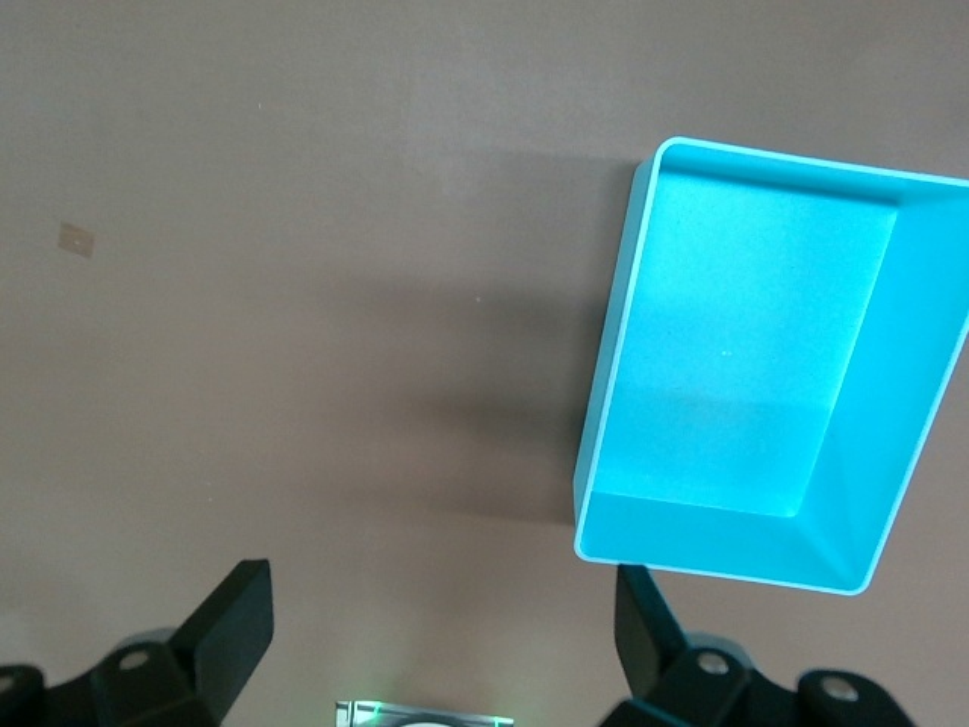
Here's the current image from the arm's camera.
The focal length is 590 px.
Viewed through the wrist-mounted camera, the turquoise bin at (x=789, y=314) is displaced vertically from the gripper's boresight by 6 cm up.
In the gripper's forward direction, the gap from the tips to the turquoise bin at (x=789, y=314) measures 35 cm.
